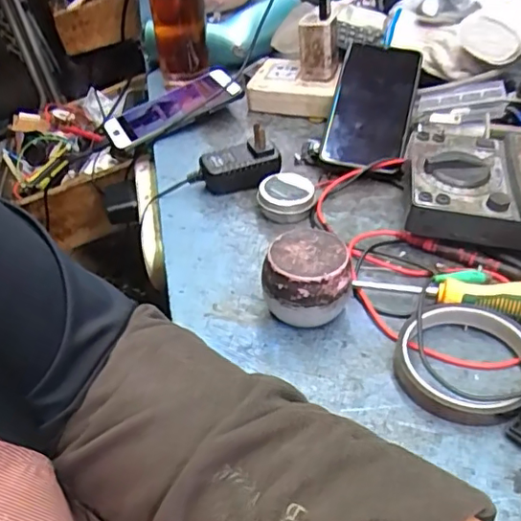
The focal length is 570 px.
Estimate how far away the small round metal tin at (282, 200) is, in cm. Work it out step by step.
Edge pixels: (256, 197), (316, 197)
True span ≈ 5.3 cm
Span in the image = 316 - 256 = 60 px
Distance from the camera = focal length × true span / span in the image = 570 × 5.3 / 60 = 50.4 cm
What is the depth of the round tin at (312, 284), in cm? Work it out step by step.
Edge pixels: (306, 227), (306, 329)
True span ≈ 7.3 cm
Span in the image = 329 - 227 = 102 px
Distance from the camera = focal length × true span / span in the image = 570 × 7.3 / 102 = 40.8 cm
